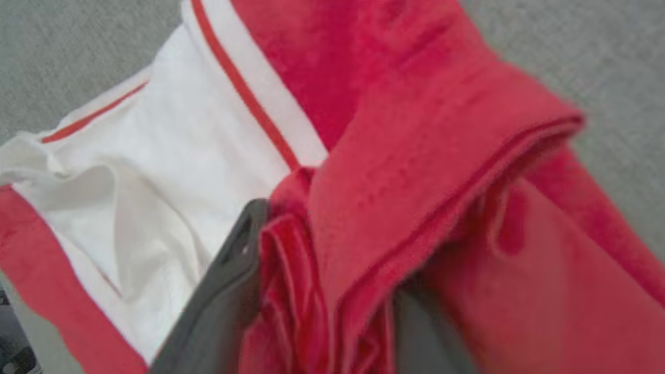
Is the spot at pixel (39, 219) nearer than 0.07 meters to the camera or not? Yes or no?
no
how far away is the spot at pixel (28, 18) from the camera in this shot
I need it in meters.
0.152 meters
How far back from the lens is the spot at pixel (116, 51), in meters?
0.139 meters
